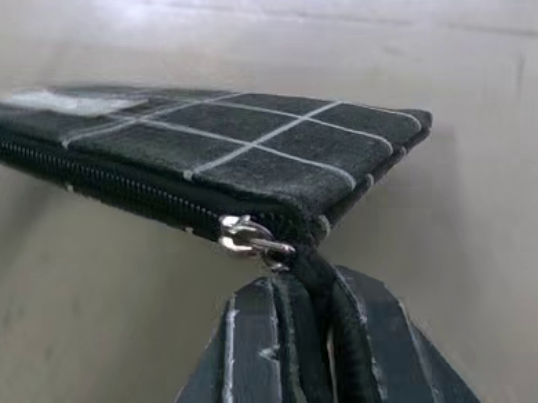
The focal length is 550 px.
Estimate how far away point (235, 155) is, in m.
0.115
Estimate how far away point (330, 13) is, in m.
0.245
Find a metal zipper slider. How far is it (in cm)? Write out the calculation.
Location: (244, 238)
Edge pixels: (219, 220), (285, 266)
Apparent size = sqrt((285 - 219)^2 + (266 - 220)^2) = 80 px
Physical size: about 1.4 cm
Distance = focal length * physical size / apparent size = 550 * 1.4 / 80 = 9.6 cm
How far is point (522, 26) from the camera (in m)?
0.203
